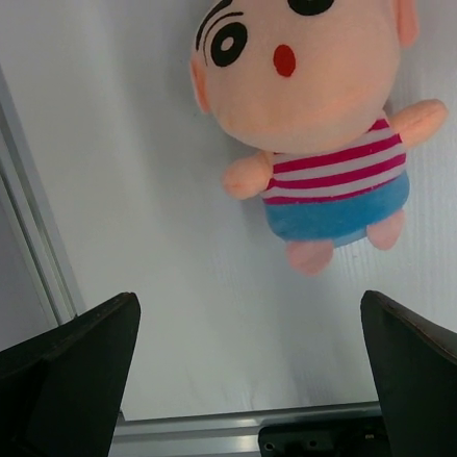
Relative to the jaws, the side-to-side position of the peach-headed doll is 0.8 inches right.
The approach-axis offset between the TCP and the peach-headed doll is 4.2 inches.
